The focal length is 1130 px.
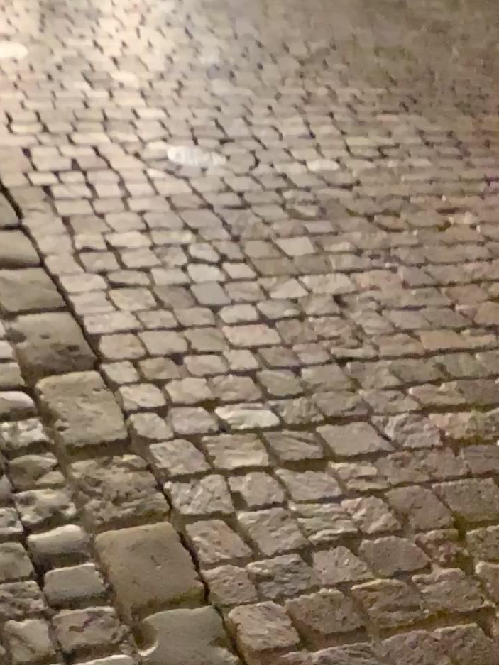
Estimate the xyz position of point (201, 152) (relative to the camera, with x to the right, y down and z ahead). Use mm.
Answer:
(-150, -554, 3486)

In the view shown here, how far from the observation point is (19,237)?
2827 mm

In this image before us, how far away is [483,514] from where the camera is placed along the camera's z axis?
6.75 feet

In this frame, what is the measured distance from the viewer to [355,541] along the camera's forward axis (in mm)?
1946

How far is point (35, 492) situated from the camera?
1950 millimetres

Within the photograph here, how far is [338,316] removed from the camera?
8.67 feet

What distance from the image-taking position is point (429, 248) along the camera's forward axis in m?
3.06

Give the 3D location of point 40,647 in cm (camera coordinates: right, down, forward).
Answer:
(-31, 47, 164)

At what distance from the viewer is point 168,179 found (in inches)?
129

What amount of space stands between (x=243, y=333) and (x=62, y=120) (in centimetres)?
139

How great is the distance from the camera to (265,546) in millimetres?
1905

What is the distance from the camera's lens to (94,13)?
15.5 ft

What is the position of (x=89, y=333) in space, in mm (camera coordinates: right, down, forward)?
(-350, 1, 2454)
